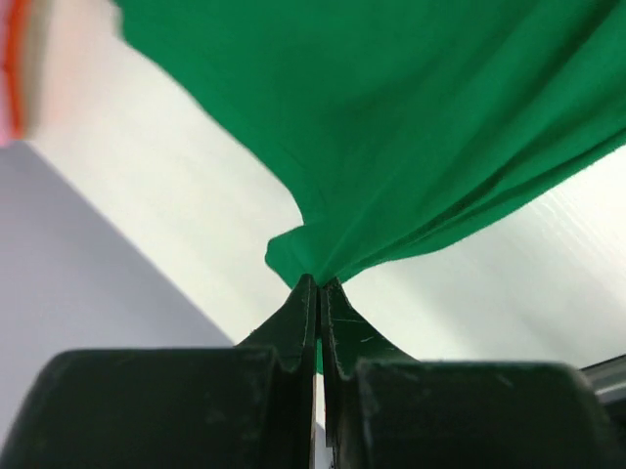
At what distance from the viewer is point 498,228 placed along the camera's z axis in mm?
216

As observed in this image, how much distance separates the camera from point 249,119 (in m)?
0.250

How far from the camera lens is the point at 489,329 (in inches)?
9.82

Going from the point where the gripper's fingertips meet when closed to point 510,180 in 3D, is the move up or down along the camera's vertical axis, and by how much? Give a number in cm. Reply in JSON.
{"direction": "up", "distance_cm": 4.6}

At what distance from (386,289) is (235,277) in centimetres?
13.7

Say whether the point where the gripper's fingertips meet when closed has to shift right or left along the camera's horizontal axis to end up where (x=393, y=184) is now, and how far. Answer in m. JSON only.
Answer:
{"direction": "right", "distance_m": 0.040}

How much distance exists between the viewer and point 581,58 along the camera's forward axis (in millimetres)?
153

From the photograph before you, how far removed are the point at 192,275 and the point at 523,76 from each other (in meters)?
0.305

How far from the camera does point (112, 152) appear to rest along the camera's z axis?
0.327m

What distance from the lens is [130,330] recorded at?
1.299ft

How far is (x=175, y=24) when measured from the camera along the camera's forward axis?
0.778ft

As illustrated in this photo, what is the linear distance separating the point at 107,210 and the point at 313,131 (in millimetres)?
247

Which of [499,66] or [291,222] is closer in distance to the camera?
[499,66]

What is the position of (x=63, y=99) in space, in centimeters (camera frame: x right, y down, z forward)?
(-21.7, -11.6, 32.1)

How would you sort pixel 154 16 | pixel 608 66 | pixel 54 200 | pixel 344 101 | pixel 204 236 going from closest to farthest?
pixel 608 66
pixel 344 101
pixel 154 16
pixel 204 236
pixel 54 200

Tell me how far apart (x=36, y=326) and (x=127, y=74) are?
0.249m

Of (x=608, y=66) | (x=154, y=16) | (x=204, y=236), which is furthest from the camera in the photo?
(x=204, y=236)

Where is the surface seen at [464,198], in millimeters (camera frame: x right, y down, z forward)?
(75, -19, 196)

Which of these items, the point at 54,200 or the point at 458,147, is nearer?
the point at 458,147

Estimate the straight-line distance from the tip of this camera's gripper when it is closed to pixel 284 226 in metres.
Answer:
0.139

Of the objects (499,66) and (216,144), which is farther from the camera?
(216,144)

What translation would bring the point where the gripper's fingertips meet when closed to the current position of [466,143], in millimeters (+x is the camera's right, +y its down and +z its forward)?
(71, -64, 36)

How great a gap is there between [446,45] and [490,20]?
21mm

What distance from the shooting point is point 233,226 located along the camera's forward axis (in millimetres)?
306

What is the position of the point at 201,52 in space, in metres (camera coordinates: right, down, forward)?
(-0.074, -0.115, 0.239)

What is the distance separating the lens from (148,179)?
323mm

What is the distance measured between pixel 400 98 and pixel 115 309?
0.356 metres
